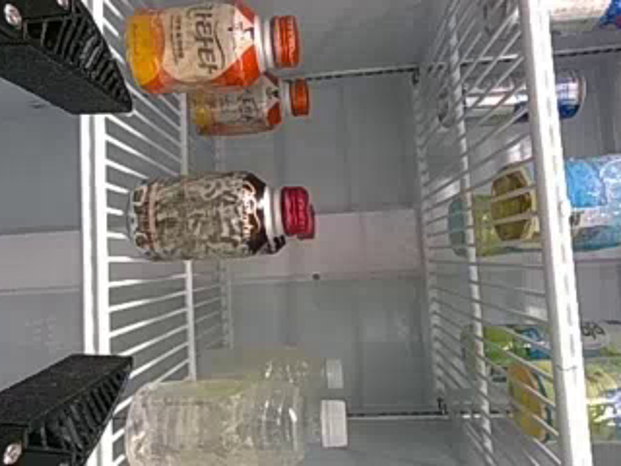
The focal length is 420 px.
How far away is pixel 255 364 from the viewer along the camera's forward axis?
43.9cm

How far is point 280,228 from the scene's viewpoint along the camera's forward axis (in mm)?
322

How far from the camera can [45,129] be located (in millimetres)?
639

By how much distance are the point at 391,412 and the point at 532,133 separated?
44.2cm

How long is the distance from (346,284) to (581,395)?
1.221 ft

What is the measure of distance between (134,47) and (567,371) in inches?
13.98

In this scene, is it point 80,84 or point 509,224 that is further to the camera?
point 509,224

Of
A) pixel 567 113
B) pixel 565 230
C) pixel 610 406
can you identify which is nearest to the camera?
pixel 565 230

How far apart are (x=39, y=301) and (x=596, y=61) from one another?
871 millimetres

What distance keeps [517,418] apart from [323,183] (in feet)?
1.235

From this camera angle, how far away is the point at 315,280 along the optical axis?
600mm

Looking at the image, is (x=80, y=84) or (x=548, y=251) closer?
(x=80, y=84)

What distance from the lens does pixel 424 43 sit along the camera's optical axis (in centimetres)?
51.5

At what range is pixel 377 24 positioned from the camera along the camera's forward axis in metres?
0.467

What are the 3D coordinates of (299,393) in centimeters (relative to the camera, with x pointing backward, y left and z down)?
(-31.5, 0.8, 12.0)

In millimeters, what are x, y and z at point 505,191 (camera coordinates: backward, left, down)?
(-323, -146, -31)

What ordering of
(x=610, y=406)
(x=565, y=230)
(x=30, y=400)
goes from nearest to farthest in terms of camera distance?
(x=30, y=400)
(x=565, y=230)
(x=610, y=406)

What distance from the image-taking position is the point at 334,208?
60.5cm

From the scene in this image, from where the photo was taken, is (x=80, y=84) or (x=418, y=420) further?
(x=418, y=420)

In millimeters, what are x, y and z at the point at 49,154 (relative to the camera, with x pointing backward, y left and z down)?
(-640, 412, -124)

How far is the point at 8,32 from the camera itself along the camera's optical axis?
4.18 inches

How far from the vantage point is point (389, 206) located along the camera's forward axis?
59.9 cm

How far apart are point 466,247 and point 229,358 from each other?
0.875 feet
